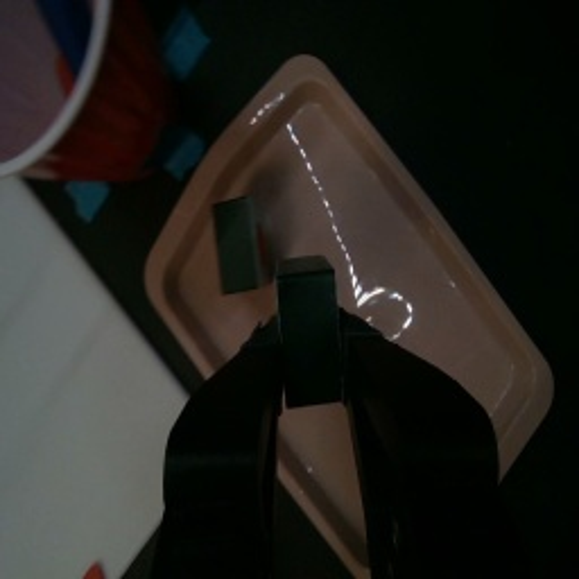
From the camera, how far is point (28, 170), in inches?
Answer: 5
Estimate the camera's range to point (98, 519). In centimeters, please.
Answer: 23
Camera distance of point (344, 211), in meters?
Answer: 0.22
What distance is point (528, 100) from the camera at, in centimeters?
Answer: 21
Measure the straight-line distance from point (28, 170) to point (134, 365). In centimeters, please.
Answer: 12
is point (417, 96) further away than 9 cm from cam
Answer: yep
